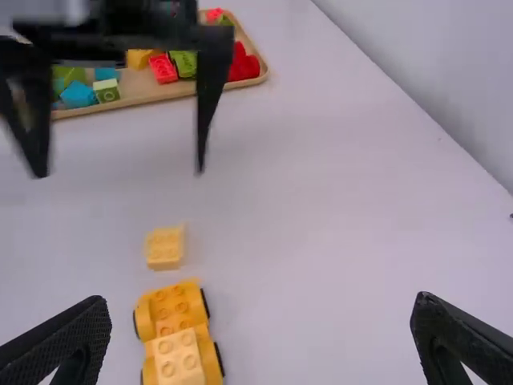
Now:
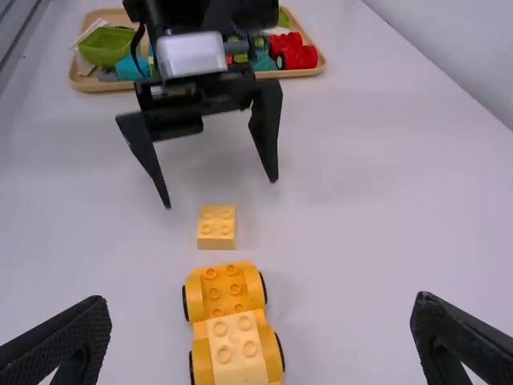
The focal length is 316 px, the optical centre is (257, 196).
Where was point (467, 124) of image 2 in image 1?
[398, 124]
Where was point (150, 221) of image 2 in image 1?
[104, 249]
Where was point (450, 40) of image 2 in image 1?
[384, 40]
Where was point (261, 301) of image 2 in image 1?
[203, 316]
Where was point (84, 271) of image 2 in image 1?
[45, 304]
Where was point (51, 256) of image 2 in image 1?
[12, 293]
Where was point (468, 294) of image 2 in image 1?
[387, 288]
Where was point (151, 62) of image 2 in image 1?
[96, 88]
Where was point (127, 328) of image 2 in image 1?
hidden
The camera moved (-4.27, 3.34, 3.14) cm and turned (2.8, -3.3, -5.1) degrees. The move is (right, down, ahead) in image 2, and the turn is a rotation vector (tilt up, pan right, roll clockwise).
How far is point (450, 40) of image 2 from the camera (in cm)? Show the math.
Match in image 1: (384, 40)
Lens distortion: small
With the camera's turn undone = (384, 40) rotated by (-2.8, 3.3, 5.1) degrees = (415, 68)
Parallax in x = 415 − 450 = -35 px
Pixels from centre = 415 − 257 = 158 px
Depth = (focal length × move right − pixels from centre × move ahead) / parallax = (316 × (-4.27) − 158 × 3.14) / (-35) = (-1349.32 − 496.12) / (-35) = -1845.44 / (-35) = 52.7 cm
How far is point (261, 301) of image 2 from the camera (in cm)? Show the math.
Match in image 1: (203, 316)
Lens distortion: small
With the camera's turn undone = (203, 316) rotated by (-2.8, 3.3, 5.1) degrees = (209, 328)
Parallax in x = 209 − 261 = -52 px
Pixels from centre = 209 − 257 = -48 px
Depth = (focal length × move right − pixels from centre × move ahead) / parallax = (316 × (-4.27) − (-48) × 3.14) / (-52) = (-1349.32 − (-150.72)) / (-52) = -1198.6 / (-52) = 23.0 cm
